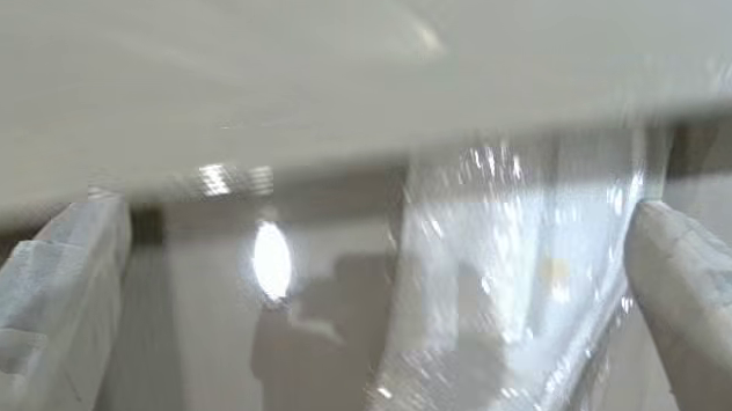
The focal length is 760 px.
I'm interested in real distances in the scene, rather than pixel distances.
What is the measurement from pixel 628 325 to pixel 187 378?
0.283 meters

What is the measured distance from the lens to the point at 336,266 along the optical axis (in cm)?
46.7

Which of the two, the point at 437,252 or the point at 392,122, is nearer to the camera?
the point at 392,122

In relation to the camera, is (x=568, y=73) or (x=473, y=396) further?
(x=473, y=396)

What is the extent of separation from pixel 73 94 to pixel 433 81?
0.428 feet

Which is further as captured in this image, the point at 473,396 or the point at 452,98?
the point at 473,396

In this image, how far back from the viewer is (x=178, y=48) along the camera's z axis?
254 mm

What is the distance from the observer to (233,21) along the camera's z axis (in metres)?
0.248

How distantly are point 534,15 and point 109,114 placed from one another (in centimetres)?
14.6

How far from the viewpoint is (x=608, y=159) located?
0.407 meters

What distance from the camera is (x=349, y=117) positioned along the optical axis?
0.781 ft

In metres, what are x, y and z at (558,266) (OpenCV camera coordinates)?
(0.104, 0.034, 0.413)

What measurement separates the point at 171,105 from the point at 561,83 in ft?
0.415

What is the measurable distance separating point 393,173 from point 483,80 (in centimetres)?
23.0

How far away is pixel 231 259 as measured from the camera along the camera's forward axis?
1.610 ft

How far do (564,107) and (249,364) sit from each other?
326 millimetres

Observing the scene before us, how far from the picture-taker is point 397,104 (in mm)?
234

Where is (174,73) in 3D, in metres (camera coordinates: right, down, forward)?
(-0.065, -0.045, 0.255)

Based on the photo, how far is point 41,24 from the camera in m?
0.269

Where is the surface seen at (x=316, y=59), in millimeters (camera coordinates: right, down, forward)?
(-16, -46, 241)

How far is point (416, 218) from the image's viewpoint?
44.9cm
